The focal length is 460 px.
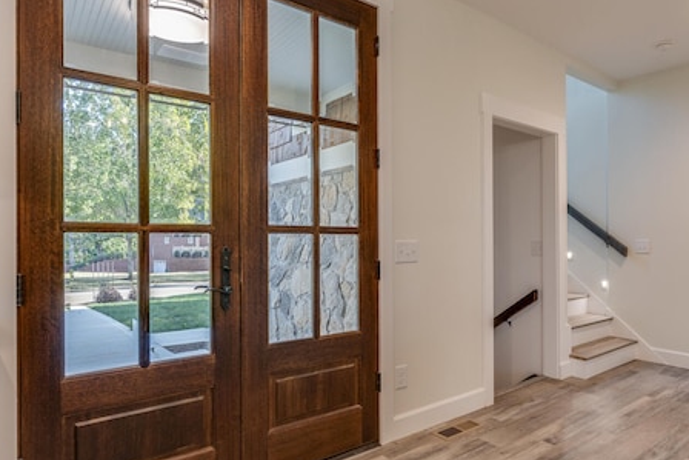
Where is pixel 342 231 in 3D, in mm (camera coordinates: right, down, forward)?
(-1, 13, 2478)

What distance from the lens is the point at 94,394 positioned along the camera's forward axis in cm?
184

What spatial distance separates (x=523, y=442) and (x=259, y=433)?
150 cm

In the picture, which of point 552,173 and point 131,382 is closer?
point 131,382

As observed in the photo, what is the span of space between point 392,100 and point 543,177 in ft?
5.89

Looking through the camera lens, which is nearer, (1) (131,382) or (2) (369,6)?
(1) (131,382)

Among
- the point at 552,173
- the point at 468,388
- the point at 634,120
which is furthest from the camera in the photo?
the point at 634,120

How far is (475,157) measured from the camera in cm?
310

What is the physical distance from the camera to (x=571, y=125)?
5.06 m

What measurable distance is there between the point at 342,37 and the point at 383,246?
115 centimetres

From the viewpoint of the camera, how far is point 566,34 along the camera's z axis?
3477 millimetres

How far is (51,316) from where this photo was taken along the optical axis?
1785 millimetres

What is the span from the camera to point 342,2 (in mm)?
2532

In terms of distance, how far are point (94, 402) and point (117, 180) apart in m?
0.85

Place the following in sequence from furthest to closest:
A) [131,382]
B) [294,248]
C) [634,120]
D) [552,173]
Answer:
[634,120] → [552,173] → [294,248] → [131,382]

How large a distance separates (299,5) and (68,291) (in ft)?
5.47

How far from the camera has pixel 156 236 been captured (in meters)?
1.98

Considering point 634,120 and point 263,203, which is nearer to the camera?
point 263,203

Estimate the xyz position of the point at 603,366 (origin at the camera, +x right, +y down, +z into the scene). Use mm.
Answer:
(2321, 1225, 3840)

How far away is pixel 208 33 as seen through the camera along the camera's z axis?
213cm

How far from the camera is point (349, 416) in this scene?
8.09 feet

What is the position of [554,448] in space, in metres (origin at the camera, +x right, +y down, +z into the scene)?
(1.18, 1.23, 2.42)

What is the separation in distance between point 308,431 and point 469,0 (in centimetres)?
281
